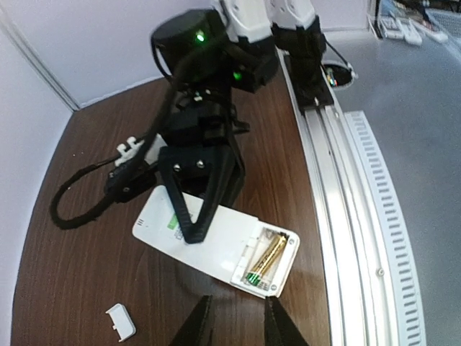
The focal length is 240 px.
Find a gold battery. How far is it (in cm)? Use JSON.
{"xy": [276, 248], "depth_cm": 17.0}
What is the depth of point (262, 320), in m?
0.275
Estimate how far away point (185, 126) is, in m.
0.189
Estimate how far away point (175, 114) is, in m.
0.198
